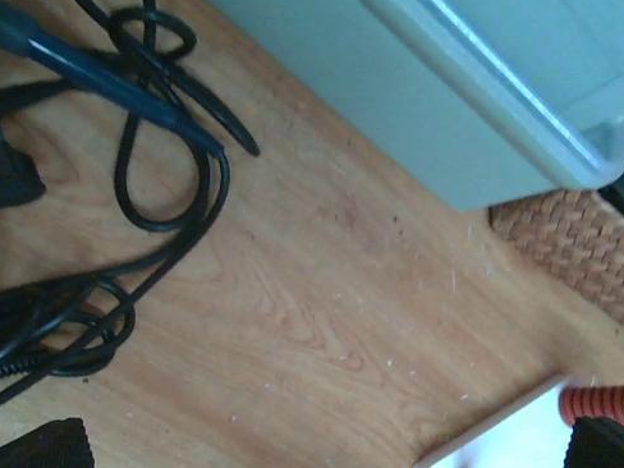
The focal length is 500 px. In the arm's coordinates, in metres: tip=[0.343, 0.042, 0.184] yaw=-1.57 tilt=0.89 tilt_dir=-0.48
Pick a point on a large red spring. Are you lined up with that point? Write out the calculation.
Large red spring: at (619, 404)
Spot straight below the gripper: (152, 433)
Error right in the picture ≈ 0.277 m
Error up in the picture ≈ 0.016 m
Picture right, in the arm's axes = (cos(yaw), sin(yaw)) = (cos(-1.57), sin(-1.57)) = (0.001, -1.000)
Picture up, in the arm's axes = (-sin(yaw), cos(yaw)) = (1.000, 0.001)
Move = error right × picture right + error up × picture up = 0.277 × (0.001, -1.000) + 0.016 × (1.000, 0.001) = (0.016, -0.277) m
Goal = tip + move = (0.343, 0.042) + (0.016, -0.277) = (0.359, -0.235) m
Length of the move = √(0.016² + (-0.277)²) = 0.277 m
Lined up (within 0.02 m)? 0.277 ≥ 0.02, so no
